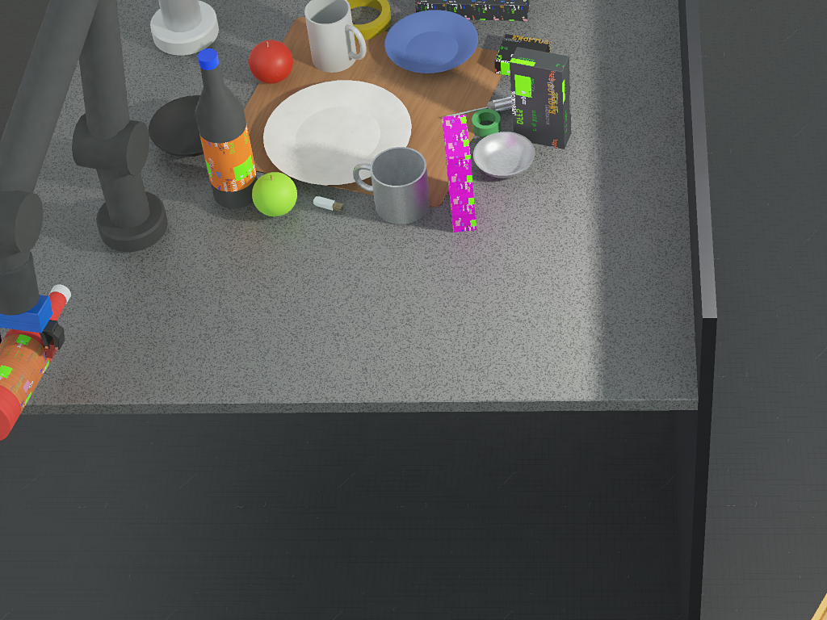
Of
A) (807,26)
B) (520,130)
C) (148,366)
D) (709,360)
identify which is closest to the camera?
(709,360)

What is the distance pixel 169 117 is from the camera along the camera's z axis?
334.7 cm

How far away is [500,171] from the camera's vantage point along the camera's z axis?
3.223 meters

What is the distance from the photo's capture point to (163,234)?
3.191 meters

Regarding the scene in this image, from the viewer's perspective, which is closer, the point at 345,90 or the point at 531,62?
the point at 531,62

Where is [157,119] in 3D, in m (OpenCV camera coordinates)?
(-0.430, -0.320, 3.333)

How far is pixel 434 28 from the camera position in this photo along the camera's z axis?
11.334 ft

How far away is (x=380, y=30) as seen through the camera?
11.349 feet

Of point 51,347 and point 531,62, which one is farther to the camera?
point 531,62

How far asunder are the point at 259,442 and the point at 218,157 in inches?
38.52

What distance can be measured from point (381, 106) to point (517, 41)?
0.862ft

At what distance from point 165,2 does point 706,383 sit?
3.944 feet

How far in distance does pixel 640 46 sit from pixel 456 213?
0.521 metres

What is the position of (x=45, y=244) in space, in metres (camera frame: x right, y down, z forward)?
(-0.595, -0.106, 3.205)

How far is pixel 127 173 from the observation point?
3.045 m

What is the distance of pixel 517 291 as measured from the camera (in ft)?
10.034

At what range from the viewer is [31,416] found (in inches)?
159.87
